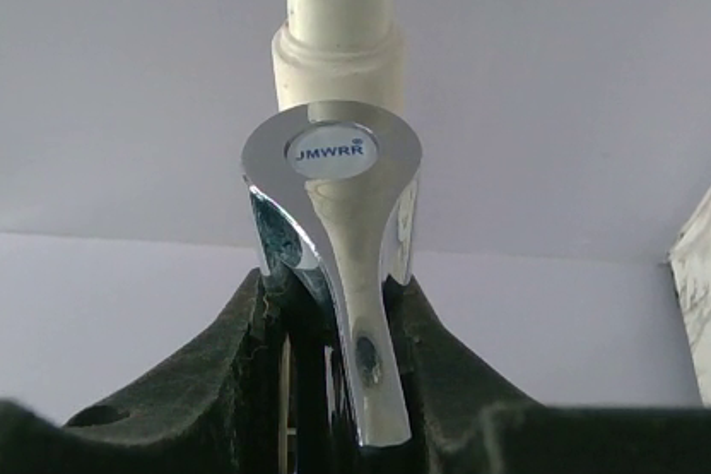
(1) Tell the distance of the fingers tips to the grey faucet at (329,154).
Solution: approx. 46 mm
